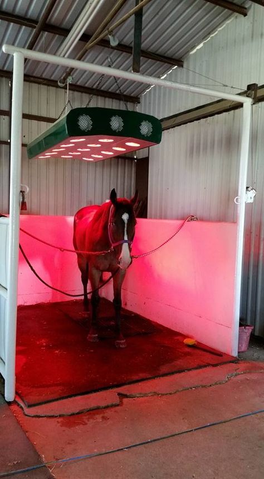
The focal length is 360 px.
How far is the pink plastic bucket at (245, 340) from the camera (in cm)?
388.1
